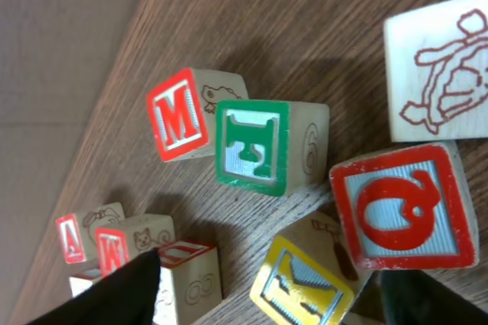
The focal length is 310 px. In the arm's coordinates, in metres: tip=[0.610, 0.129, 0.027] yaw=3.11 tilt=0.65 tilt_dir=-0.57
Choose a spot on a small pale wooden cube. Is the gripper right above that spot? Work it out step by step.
Small pale wooden cube: pixel (465, 43)
Going straight down, the gripper lands at: (277, 262)
Error right in the picture ≈ 0.048 m
Error up in the picture ≈ 0.062 m
Picture right, in the arm's axes = (cos(yaw), sin(yaw)) = (cos(3.11), sin(3.11)) = (-1.000, 0.032)
Picture up, in the arm's axes = (-sin(yaw), cos(yaw)) = (-0.032, -1.000)
Move = error right × picture right + error up × picture up = 0.048 × (-1.000, 0.032) + 0.062 × (-0.032, -1.000) = (-0.050, -0.060) m
Goal = tip + move = (0.610, 0.129) + (-0.050, -0.060) = (0.560, 0.069) m
Distance to move = √((-0.050)² + (-0.060)²) = 0.078 m
Lined up (within 0.02 m)? 0.078 ≥ 0.02, so no
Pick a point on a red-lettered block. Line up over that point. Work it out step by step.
Red-lettered block: pixel (399, 187)
Going straight down, the gripper lands at: (277, 262)
Error right in the picture ≈ 0.036 m
Error up in the picture ≈ 0.028 m
Picture right, in the arm's axes = (cos(yaw), sin(yaw)) = (cos(3.11), sin(3.11)) = (-1.000, 0.032)
Picture up, in the arm's axes = (-sin(yaw), cos(yaw)) = (-0.032, -1.000)
Move = error right × picture right + error up × picture up = 0.036 × (-1.000, 0.032) + 0.028 × (-0.032, -1.000) = (-0.037, -0.027) m
Goal = tip + move = (0.610, 0.129) + (-0.037, -0.027) = (0.573, 0.102) m
Distance to move = √((-0.037)² + (-0.027)²) = 0.046 m
Lined up already (within 0.02 m)? 0.046 ≥ 0.02, so no
